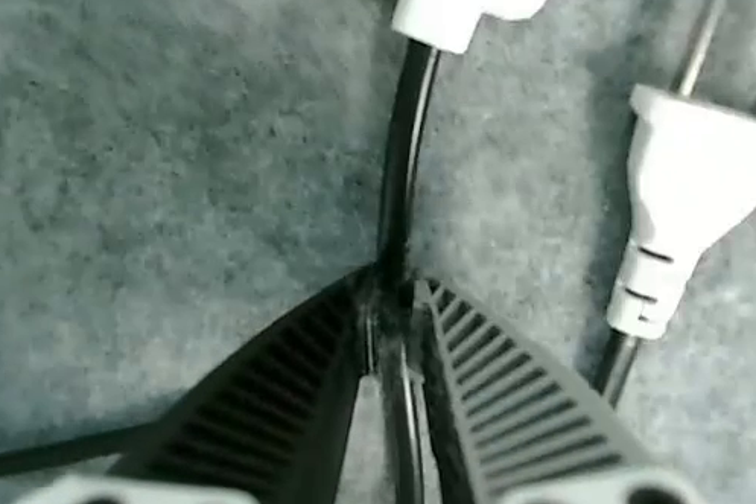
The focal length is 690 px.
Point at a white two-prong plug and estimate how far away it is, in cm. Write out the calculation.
Location: (703, 160)
Edge pixels: (637, 116), (753, 207)
Span in the image = √((753 - 637)² + (207 - 116)²) = 147 px
Actual span ≈ 2.4 cm
Depth = focal length · actual span / span in the image = 690 · 2.4 / 147 = 11.3 cm
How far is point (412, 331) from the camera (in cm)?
11.8
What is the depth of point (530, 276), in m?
0.132
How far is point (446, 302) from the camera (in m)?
0.117
